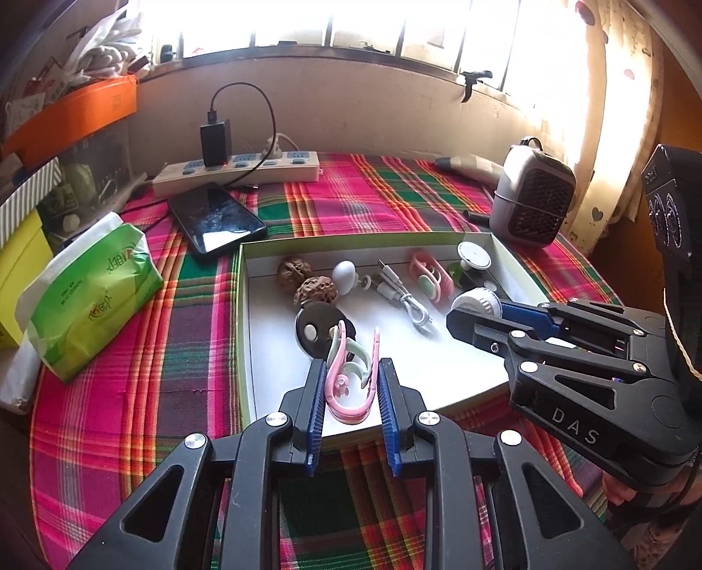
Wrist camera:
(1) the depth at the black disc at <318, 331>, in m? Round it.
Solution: ~0.15 m
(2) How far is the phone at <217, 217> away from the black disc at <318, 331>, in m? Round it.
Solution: ~0.19 m
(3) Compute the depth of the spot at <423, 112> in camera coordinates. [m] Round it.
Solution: ~0.45 m
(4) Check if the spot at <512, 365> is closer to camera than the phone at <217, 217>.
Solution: yes
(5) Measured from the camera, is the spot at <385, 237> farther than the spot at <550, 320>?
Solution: yes
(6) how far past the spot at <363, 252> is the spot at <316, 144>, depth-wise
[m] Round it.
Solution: ~0.24 m
